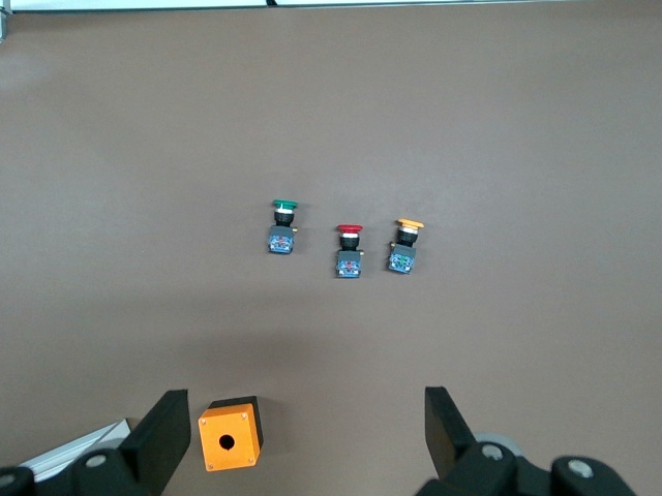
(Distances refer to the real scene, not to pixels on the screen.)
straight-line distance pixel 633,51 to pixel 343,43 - 43.3 cm.
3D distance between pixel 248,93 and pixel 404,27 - 25.7 cm.
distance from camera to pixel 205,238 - 61.8 cm.
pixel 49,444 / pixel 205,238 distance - 41.8 cm.
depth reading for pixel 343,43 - 60.3 cm.
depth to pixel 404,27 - 60.0 cm.
